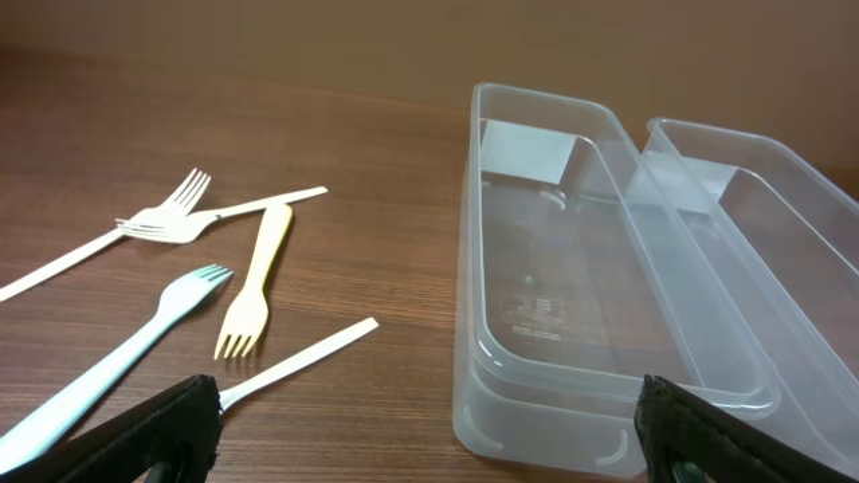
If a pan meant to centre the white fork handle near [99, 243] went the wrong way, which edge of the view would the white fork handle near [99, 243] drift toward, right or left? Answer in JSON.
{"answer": "left"}

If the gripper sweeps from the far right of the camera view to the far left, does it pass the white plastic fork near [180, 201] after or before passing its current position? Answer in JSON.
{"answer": "after"}

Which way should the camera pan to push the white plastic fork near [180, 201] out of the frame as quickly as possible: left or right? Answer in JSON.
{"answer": "right"}

